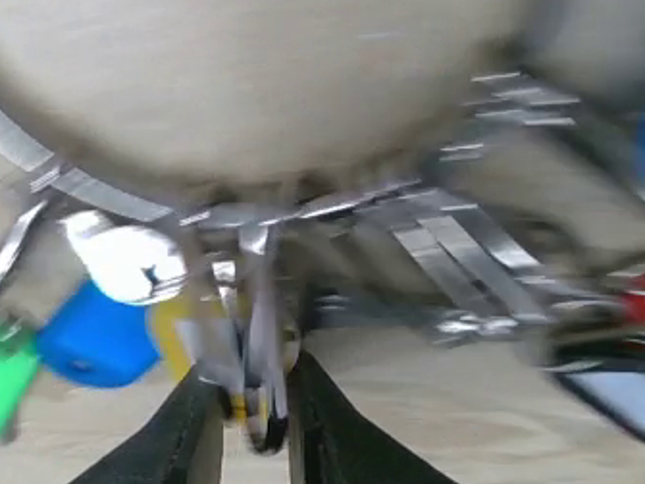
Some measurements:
Would you need to slide right to line up with the black-tagged key at (642, 390)? (Y/N)
Y
